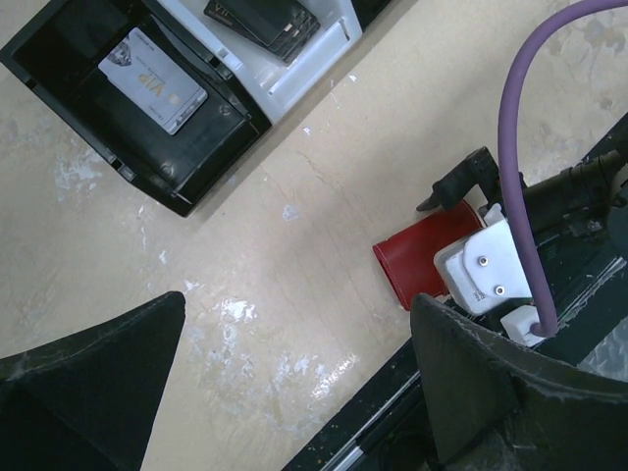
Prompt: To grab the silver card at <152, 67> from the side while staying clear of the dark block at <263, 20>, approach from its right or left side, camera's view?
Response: Left.

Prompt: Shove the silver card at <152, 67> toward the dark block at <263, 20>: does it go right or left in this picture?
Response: Right.

